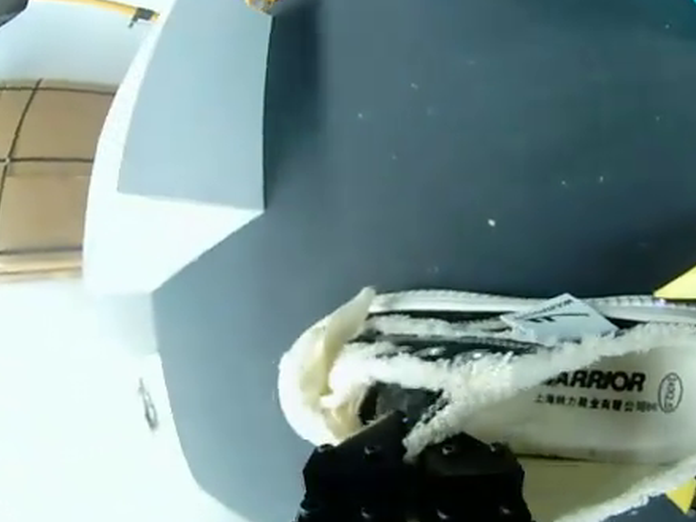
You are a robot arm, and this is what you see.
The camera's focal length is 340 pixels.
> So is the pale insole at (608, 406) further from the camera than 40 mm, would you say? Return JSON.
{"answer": true}
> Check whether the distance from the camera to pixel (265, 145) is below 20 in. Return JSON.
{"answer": true}
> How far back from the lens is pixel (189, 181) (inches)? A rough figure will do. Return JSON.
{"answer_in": 10}
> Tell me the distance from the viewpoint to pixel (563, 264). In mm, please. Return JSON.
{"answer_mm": 143}
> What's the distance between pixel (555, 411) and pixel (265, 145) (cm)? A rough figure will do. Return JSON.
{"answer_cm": 32}
